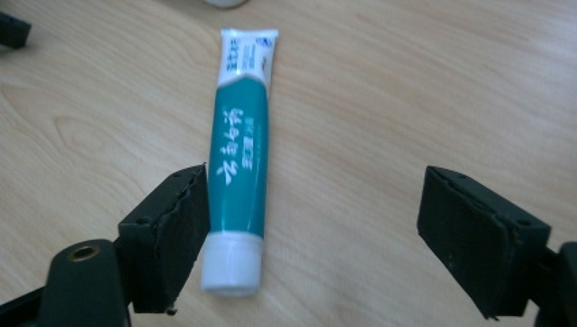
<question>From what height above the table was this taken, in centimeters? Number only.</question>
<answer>16.3</answer>
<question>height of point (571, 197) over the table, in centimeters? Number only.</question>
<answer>0.0</answer>
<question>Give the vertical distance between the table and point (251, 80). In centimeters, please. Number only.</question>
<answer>2.0</answer>
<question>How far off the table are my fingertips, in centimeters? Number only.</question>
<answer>6.3</answer>
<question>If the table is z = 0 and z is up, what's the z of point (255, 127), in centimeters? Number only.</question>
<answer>2.1</answer>
